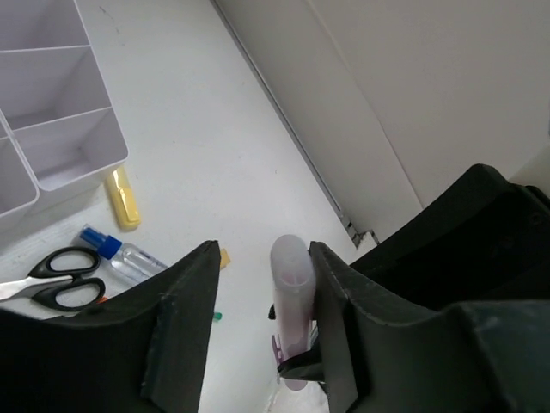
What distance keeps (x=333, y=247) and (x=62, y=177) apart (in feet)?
1.624

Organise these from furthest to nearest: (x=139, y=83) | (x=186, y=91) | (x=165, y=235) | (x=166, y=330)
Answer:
(x=186, y=91) → (x=139, y=83) → (x=165, y=235) → (x=166, y=330)

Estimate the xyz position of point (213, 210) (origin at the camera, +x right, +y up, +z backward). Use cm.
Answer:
(-9.4, 0.2, -49.6)

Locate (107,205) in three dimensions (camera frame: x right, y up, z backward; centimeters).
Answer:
(-19.5, 0.7, -38.4)

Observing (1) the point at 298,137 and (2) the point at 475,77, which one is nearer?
(2) the point at 475,77

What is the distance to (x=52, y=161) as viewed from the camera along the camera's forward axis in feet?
1.148

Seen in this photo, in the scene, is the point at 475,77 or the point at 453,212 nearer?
the point at 453,212

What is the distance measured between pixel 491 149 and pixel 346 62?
0.327 meters

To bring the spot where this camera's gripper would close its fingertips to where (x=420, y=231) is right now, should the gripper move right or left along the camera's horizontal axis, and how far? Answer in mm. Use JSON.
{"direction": "right", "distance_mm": 73}

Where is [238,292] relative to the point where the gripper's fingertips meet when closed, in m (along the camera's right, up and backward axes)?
(-0.049, -0.099, -0.327)

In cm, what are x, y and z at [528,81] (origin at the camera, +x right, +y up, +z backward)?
(42.4, 22.0, -56.4)

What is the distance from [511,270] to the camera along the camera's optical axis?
0.141 metres

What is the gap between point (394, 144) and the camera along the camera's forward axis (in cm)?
70.6

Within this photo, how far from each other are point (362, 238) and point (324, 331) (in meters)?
0.715

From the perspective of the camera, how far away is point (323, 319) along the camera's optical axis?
107mm

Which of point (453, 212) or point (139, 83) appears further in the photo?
point (139, 83)

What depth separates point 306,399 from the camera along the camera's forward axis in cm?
49.9

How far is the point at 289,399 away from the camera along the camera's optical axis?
0.477m

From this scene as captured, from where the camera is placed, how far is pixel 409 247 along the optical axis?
0.157 metres

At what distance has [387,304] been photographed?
0.078 metres

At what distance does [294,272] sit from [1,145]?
0.890 ft

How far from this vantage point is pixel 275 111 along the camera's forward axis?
0.706 meters

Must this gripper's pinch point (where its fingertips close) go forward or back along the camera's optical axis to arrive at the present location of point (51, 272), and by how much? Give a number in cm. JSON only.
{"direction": "forward", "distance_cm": 16.6}

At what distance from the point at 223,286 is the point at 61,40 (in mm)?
329

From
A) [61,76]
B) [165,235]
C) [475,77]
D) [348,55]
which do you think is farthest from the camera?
[348,55]

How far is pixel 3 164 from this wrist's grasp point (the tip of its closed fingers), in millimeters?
255
